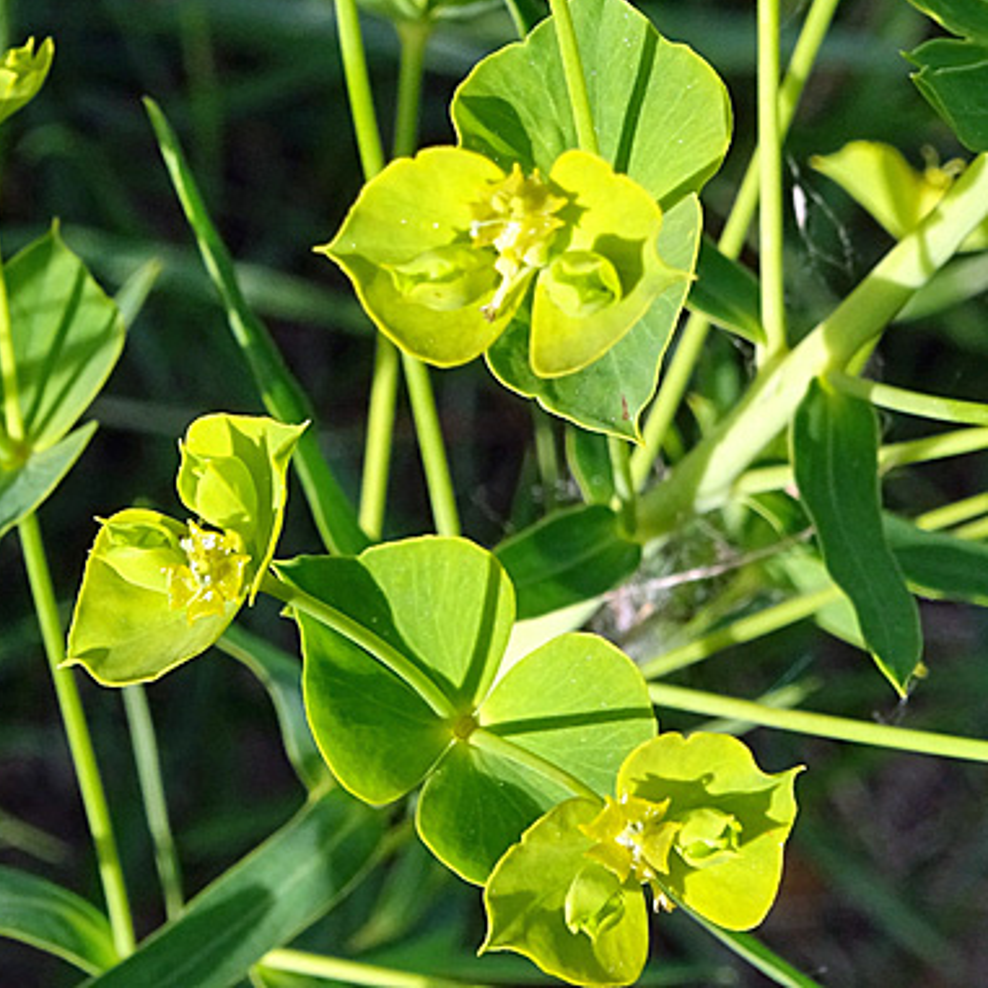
Query: Actual length of the green bract cup near column 504, row 255, please.
Result: about 0.8 inches
Query: Compare the depth of the green bract cup near column 504, row 255 and the narrow green leaf near column 260, row 351. Which is farther?
Result: the narrow green leaf
